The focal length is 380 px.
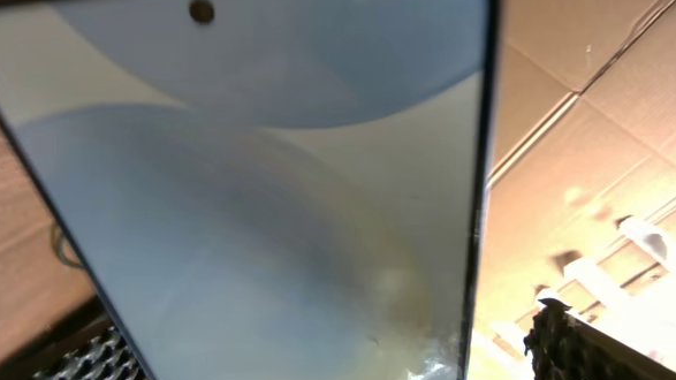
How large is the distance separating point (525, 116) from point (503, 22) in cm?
19.8

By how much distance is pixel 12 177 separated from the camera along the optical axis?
0.229m

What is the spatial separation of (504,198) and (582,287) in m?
0.294

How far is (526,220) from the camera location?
0.886m

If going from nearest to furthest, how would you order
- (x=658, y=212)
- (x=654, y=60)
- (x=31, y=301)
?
(x=31, y=301), (x=654, y=60), (x=658, y=212)

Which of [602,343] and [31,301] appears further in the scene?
[31,301]

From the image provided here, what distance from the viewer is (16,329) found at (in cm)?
35.2

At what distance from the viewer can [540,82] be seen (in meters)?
0.779

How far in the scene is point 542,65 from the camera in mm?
768

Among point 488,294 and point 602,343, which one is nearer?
point 602,343

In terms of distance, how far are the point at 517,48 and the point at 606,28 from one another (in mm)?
155

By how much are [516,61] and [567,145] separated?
211 mm

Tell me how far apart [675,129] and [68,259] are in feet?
3.372

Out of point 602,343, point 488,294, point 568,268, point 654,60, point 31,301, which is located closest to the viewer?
point 602,343

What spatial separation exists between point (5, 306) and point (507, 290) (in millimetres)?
986

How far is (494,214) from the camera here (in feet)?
2.958

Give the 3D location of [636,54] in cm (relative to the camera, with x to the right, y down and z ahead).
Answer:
(57.0, -25.8, 72.8)

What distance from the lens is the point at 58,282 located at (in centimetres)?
36.2

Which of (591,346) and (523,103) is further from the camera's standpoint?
(523,103)

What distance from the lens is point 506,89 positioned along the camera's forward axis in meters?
0.800

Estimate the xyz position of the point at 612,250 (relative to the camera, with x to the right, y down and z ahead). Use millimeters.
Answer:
(623, 138, 857)

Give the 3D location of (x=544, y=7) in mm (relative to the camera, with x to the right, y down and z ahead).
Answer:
(399, -353, 735)

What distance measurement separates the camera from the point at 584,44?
2.428 ft
